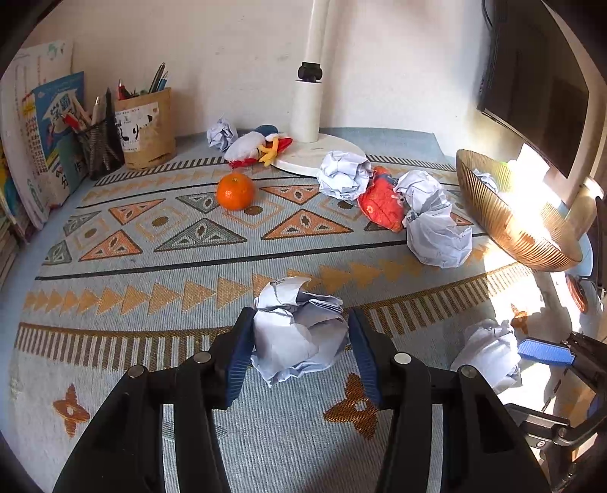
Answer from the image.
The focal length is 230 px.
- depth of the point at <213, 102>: 32.3 centimeters
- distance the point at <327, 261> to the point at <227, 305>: 8.7 centimeters
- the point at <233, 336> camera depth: 9.1 centimeters
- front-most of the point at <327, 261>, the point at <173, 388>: the point at <173, 388>
